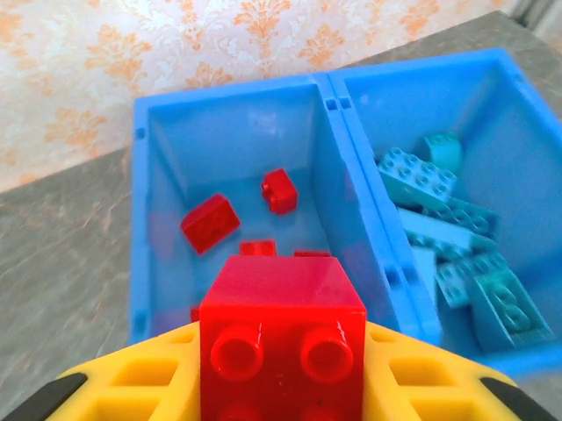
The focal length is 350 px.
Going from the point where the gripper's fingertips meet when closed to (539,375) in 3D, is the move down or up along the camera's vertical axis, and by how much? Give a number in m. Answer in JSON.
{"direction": "down", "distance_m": 0.095}

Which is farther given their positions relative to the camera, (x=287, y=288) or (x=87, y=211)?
(x=87, y=211)

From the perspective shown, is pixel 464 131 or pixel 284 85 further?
pixel 464 131

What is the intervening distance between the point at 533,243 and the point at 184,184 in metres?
0.307

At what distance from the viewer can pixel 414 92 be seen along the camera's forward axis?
29.6 centimetres

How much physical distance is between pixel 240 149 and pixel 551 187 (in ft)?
0.811

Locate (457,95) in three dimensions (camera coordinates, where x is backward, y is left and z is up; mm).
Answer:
(-306, -162, 104)

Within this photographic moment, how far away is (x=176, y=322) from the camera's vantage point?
23.3 centimetres

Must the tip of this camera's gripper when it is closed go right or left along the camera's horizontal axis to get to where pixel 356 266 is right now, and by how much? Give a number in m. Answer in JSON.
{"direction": "right", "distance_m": 0.054}

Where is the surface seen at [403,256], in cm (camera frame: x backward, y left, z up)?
(-19.9, -7.3, -2.6)

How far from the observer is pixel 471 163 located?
0.331 m

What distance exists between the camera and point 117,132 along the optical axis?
374 millimetres

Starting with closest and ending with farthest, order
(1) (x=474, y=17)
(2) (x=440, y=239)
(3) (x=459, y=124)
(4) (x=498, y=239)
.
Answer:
(2) (x=440, y=239) → (4) (x=498, y=239) → (3) (x=459, y=124) → (1) (x=474, y=17)

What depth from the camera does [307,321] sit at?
0.065 meters

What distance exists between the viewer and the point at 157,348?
0.240 ft

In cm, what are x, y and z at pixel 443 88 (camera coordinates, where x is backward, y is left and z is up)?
(-29.8, -14.5, 10.7)

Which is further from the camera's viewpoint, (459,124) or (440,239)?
(459,124)

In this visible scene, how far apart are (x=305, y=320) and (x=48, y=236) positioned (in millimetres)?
351

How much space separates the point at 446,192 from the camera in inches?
11.58

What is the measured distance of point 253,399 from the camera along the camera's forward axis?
0.066m

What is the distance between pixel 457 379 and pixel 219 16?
35.2 centimetres

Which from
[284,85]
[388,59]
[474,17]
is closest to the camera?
[284,85]

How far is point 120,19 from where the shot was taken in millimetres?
290

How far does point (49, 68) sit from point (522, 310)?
0.429m

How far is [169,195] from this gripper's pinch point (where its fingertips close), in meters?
0.213

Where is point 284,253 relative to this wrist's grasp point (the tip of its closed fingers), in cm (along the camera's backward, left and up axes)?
(-22.4, -0.6, -0.4)

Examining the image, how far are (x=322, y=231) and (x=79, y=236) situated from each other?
235 mm
